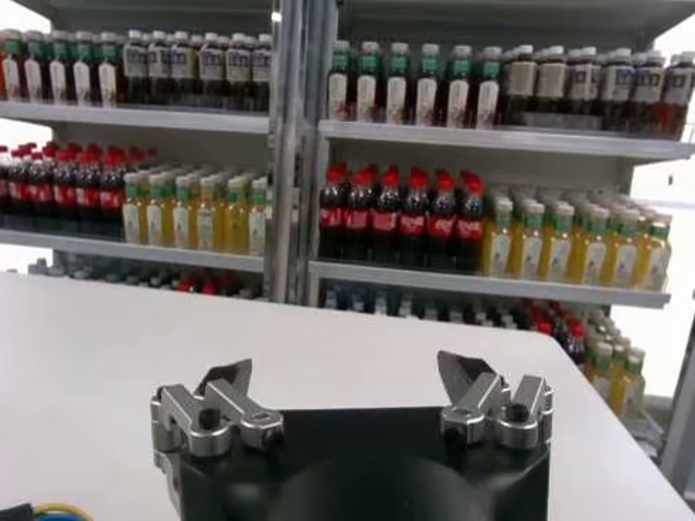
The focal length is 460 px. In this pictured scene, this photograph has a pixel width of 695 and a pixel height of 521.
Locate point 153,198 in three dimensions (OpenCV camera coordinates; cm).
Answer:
(-53.0, -16.8, 125.2)

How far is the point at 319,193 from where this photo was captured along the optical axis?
3.990ft

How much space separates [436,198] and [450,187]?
0.04 meters

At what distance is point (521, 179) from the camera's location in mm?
1440

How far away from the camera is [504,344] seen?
61.3 centimetres

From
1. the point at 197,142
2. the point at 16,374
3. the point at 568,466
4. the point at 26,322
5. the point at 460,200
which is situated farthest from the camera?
the point at 197,142

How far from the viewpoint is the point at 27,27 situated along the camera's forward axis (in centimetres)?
169.3

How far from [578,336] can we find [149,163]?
4.285 ft

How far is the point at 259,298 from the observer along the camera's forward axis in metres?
1.30

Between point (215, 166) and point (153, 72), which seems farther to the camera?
point (215, 166)

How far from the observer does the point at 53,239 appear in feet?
4.21

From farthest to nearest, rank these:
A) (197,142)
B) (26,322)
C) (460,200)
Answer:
(197,142), (460,200), (26,322)

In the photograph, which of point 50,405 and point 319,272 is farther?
point 319,272

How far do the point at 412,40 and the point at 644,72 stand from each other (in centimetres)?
61.9

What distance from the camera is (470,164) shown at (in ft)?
4.70

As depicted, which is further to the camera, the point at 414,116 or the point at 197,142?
the point at 197,142

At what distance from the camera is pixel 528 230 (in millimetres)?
1140

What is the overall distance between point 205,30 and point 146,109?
40.3 centimetres

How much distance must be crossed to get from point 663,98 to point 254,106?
0.98 metres

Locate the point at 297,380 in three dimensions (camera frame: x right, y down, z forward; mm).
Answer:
(-52, 124, 480)

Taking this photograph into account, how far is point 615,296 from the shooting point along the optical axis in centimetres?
112.1

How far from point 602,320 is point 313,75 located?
3.371ft

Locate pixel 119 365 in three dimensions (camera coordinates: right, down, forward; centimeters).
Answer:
(-24.0, 11.1, 48.0)
